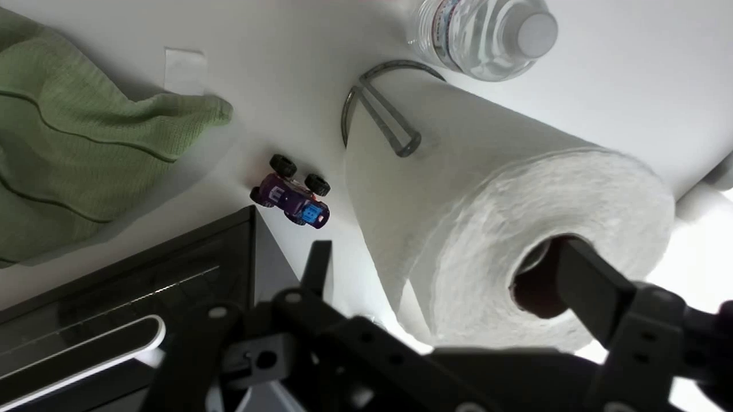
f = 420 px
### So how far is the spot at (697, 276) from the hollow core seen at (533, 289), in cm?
51.7 centimetres.

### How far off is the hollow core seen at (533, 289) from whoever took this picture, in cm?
20.1 centimetres.

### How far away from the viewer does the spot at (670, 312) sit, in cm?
10.8 centimetres.

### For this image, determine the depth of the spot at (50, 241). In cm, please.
40.9 centimetres.

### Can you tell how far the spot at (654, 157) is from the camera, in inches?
20.5 inches.

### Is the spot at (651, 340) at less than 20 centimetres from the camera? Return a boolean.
True

